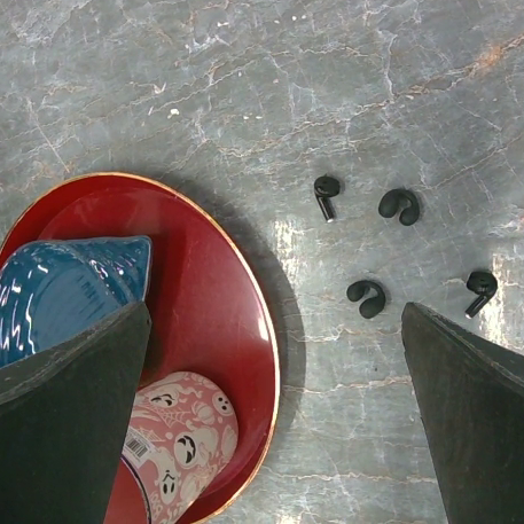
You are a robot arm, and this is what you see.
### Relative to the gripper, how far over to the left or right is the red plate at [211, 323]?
The lateral shift required before the jaws line up with the red plate at [211, 323] is 0.052 m to the left.

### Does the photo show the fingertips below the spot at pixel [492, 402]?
No.

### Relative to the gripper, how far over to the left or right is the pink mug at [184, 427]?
The lateral shift required before the jaws line up with the pink mug at [184, 427] is 0.062 m to the left.

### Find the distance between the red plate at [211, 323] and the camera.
From where the picture was taken, the red plate at [211, 323] is about 0.359 m away.

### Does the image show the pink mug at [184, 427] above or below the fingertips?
In the image, the pink mug at [184, 427] is below the fingertips.

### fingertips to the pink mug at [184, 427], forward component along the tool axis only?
Ignoring sideways offset, the pink mug at [184, 427] is ahead of the fingertips along the tool axis by 0.022 m.

